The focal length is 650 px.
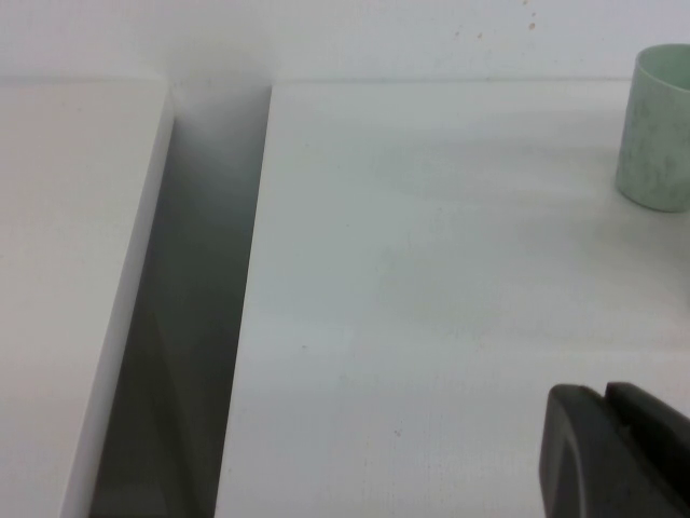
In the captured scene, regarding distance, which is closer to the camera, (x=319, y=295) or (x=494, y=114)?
(x=319, y=295)

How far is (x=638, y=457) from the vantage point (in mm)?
86

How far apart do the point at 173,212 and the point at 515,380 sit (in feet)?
1.517

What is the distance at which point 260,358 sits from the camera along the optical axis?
334mm

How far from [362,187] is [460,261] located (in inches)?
3.96

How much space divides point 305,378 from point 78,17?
0.406 m

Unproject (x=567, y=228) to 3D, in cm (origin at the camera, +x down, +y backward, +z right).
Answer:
(-2.5, -41.8, 14.5)

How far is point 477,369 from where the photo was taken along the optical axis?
1.077 ft

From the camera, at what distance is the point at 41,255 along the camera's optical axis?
40.2 cm

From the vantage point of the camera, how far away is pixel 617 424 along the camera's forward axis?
0.308 feet

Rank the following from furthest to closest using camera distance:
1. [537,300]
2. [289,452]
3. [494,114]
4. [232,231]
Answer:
[232,231]
[494,114]
[537,300]
[289,452]

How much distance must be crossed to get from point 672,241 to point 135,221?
341mm

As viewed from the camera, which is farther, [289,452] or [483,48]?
[483,48]

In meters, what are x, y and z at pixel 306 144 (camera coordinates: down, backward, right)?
(-0.096, -0.503, -0.026)

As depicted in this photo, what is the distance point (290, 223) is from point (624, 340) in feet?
0.685

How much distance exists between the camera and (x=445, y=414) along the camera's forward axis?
1.006ft

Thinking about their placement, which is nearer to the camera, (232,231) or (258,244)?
(258,244)

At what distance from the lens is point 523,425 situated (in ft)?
0.992

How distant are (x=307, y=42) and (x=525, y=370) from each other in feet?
1.202

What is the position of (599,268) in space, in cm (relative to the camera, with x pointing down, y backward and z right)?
(0.0, -38.7, 15.3)

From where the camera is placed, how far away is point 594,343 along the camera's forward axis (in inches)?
13.38

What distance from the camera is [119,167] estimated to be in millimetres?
479

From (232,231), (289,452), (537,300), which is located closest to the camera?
(289,452)
